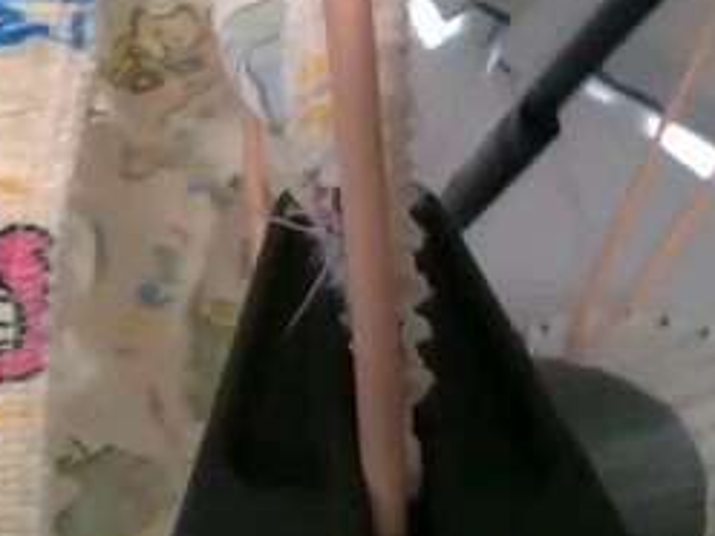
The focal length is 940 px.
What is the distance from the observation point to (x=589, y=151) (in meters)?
1.438

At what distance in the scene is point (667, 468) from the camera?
102.6cm

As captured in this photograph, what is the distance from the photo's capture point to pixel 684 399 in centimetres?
96.8

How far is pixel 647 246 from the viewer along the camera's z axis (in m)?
1.411

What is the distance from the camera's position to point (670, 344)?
34.75 inches

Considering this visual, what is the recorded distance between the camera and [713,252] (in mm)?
1432

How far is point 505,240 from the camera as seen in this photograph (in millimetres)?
1359

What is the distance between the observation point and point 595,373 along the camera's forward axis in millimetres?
981

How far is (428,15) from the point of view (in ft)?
4.724
